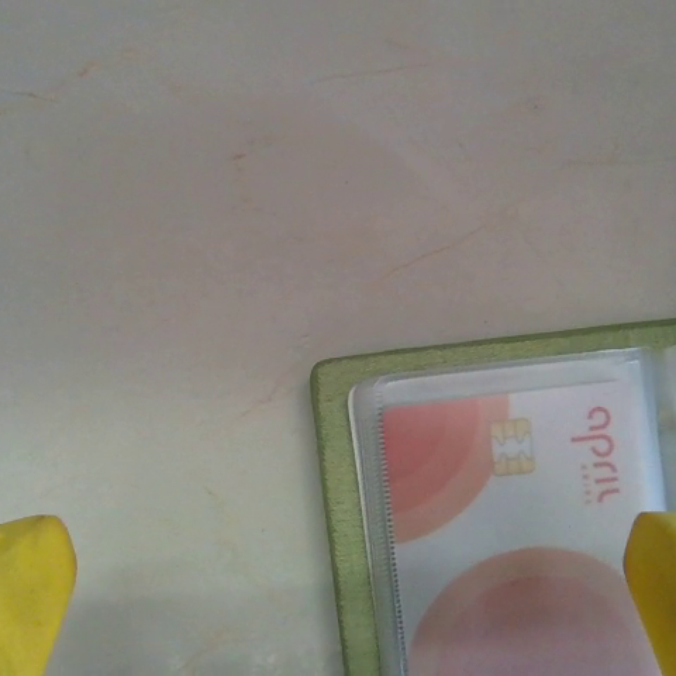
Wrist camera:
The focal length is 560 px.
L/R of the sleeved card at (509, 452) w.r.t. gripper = Right
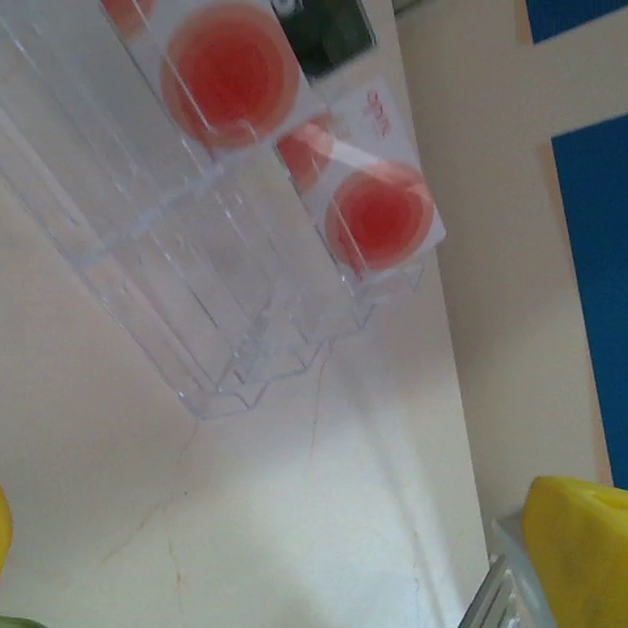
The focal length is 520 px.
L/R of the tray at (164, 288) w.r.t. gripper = Left
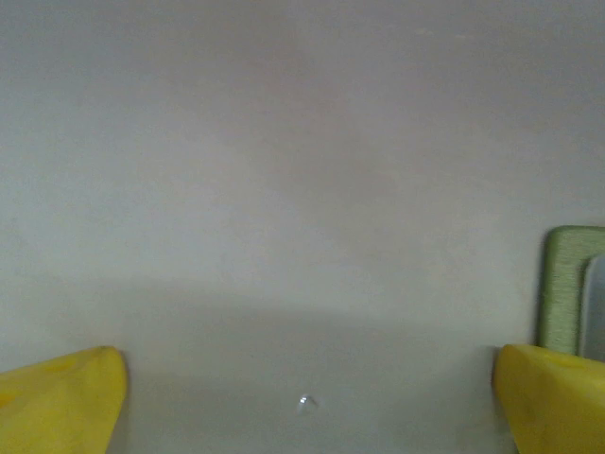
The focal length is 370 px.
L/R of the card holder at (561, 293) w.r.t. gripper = Right
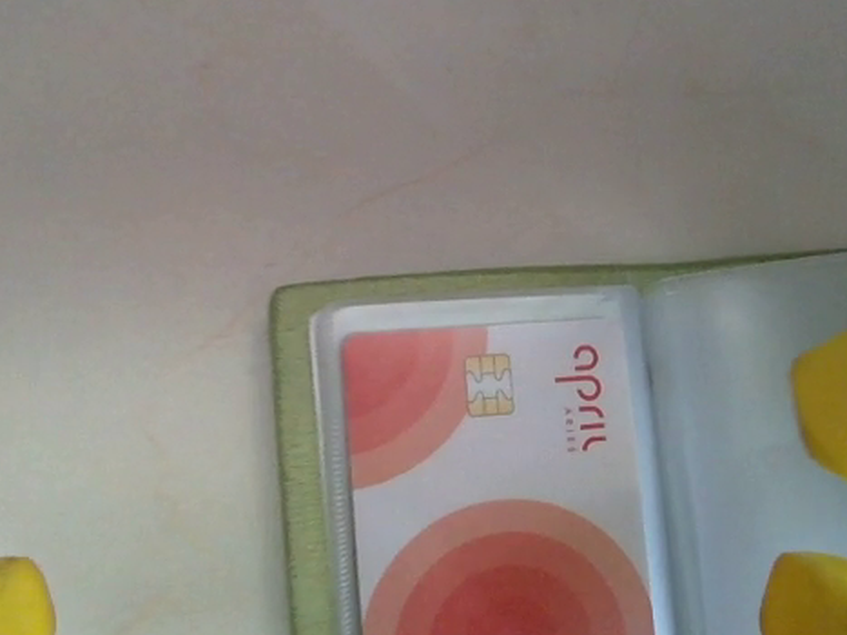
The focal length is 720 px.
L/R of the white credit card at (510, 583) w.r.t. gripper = Right
